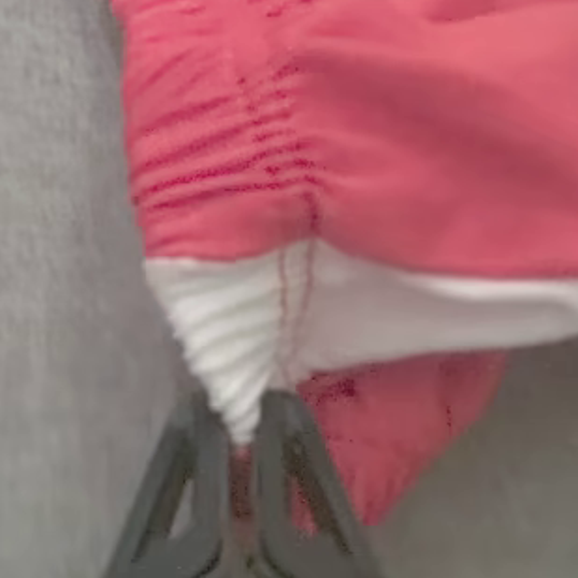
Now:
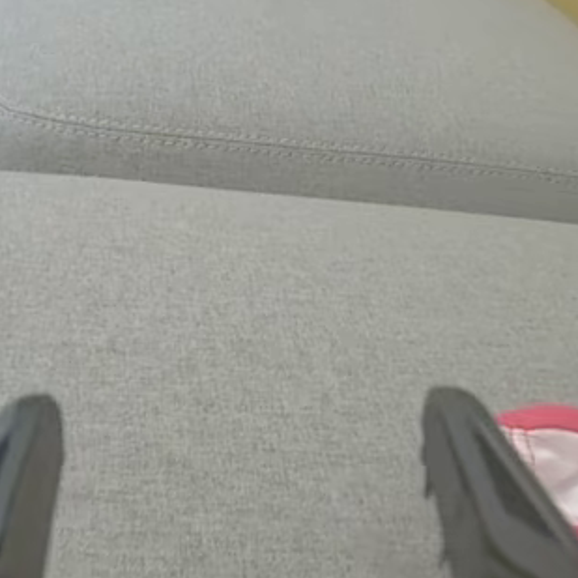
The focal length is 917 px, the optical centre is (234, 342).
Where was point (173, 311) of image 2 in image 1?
out of view
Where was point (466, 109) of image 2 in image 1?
out of view
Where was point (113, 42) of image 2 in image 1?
out of view
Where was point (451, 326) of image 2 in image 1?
out of view
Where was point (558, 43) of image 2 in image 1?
out of view
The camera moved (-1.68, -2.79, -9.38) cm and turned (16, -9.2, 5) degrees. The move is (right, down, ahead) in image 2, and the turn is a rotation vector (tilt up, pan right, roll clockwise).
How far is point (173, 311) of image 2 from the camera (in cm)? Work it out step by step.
Same point in image 1: out of view, so can't triangulate
Depth: about 30.8 cm
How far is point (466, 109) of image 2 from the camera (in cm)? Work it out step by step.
Same point in image 1: out of view, so can't triangulate
Depth: about 60.3 cm
